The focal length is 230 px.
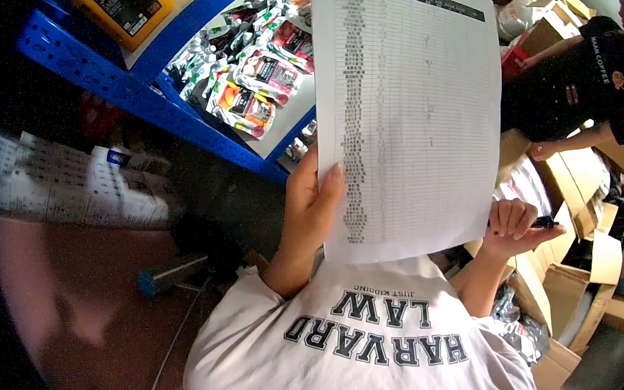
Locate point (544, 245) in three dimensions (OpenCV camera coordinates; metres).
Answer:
(1.014, 0.241, 0.586)

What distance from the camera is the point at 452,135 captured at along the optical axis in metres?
0.19

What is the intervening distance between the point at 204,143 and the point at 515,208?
57.4cm

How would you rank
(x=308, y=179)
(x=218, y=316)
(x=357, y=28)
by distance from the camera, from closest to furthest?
(x=357, y=28) < (x=308, y=179) < (x=218, y=316)

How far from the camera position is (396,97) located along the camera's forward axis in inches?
7.17

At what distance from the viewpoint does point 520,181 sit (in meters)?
0.66

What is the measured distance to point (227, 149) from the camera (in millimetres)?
532

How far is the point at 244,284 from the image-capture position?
299 millimetres

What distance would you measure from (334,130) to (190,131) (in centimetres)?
38.0

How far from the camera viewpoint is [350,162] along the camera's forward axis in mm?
206

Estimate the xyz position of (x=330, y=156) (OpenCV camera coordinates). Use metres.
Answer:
(0.016, -0.033, 0.198)

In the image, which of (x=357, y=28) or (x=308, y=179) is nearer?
(x=357, y=28)

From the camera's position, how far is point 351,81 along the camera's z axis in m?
0.16

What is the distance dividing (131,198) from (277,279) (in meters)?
1.31

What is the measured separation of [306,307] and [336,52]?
0.27 meters

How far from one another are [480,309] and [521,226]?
17.4 centimetres

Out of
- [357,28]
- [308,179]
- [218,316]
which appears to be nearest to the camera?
[357,28]

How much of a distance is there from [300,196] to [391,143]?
0.312 ft

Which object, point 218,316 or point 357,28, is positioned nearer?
point 357,28

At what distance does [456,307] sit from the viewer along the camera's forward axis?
0.805 feet

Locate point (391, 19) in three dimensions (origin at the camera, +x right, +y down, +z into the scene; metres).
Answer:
(0.062, -0.147, 0.140)

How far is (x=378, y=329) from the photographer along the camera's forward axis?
214 mm
